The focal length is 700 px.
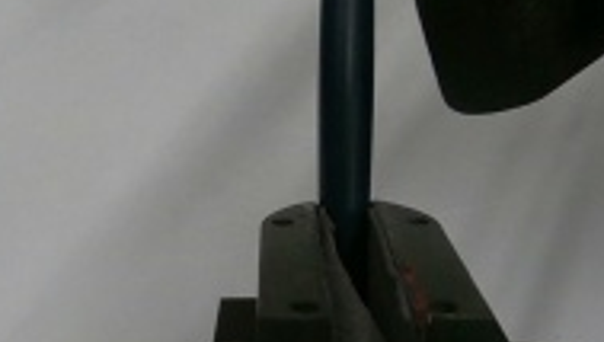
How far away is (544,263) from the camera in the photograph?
20.6 cm

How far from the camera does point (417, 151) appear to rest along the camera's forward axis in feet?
0.751

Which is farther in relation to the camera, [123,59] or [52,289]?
[123,59]

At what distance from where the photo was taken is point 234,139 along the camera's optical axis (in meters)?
0.229

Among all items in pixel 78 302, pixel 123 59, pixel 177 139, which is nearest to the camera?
pixel 78 302

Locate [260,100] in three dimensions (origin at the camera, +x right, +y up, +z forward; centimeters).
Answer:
(-1.4, 2.4, 23.9)

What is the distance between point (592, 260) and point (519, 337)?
1.43 inches

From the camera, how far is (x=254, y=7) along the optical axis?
266 mm

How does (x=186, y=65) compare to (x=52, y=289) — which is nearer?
(x=52, y=289)

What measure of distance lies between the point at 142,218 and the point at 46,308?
38 millimetres

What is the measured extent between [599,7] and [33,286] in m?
0.162

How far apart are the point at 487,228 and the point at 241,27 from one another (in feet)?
0.379

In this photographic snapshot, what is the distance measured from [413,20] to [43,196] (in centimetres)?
14.7

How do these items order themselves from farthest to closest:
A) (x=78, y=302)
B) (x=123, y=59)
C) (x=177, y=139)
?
(x=123, y=59), (x=177, y=139), (x=78, y=302)

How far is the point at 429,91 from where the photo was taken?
245 mm

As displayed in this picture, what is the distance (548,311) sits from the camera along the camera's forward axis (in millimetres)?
196

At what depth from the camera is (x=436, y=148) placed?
0.230m

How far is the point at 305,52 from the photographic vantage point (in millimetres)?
254

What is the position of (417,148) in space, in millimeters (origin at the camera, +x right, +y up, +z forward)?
(37, 7, 230)

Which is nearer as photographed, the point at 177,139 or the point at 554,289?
the point at 554,289

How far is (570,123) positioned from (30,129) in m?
0.180

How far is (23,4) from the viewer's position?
0.862 feet

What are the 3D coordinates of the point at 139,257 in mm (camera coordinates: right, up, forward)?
(-48, -25, 201)
